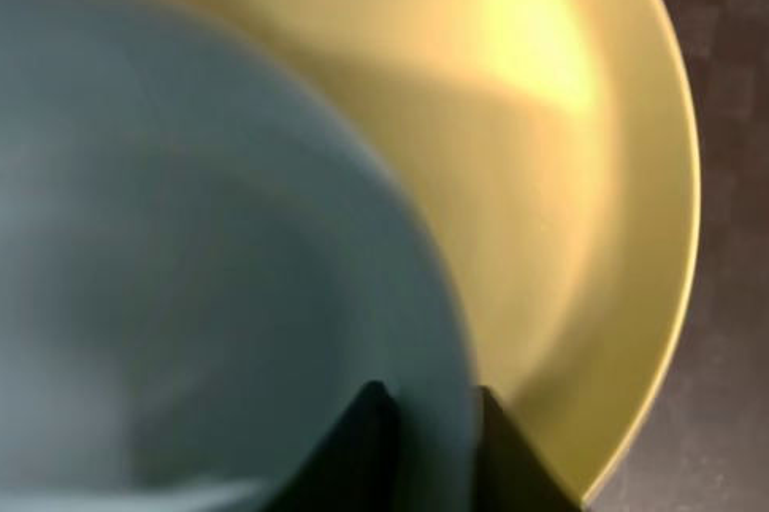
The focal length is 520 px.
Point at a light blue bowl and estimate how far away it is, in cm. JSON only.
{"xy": [181, 279], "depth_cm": 10.7}
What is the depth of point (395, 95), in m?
0.12
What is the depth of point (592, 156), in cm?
11.7
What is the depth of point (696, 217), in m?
0.11
